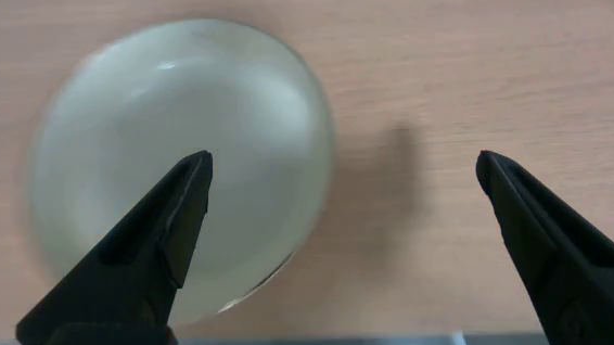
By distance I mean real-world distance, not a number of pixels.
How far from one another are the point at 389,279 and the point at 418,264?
0.01 metres

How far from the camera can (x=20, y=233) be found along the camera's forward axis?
202mm

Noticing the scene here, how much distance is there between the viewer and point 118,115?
0.742 ft

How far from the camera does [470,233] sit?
0.557ft

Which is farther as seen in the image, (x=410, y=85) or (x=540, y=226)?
(x=410, y=85)

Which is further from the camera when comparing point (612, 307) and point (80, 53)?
point (80, 53)

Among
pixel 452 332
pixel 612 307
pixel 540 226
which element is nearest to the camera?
pixel 612 307

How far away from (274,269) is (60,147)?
153 millimetres

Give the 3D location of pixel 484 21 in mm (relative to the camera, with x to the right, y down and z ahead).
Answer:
(112, -96, 219)

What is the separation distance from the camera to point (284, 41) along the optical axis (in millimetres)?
227

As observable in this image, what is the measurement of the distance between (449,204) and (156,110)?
18.0cm

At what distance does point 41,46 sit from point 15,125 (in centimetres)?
6.6

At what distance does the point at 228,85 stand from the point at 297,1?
8.0 centimetres

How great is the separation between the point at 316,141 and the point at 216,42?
93mm

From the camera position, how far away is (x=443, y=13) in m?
0.23

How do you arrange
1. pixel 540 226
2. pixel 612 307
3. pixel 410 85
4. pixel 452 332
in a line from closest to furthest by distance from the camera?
pixel 612 307 → pixel 540 226 → pixel 452 332 → pixel 410 85

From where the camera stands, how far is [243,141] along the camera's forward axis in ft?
0.68

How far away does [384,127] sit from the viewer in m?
0.20

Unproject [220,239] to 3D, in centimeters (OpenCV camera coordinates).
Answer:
(-4.4, 3.4, 18.5)

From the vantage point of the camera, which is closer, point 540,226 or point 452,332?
point 540,226

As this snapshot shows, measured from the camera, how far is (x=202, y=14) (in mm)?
253

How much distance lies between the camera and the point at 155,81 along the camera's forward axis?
9.04 inches

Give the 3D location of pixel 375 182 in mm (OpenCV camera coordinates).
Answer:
(36, 6, 187)
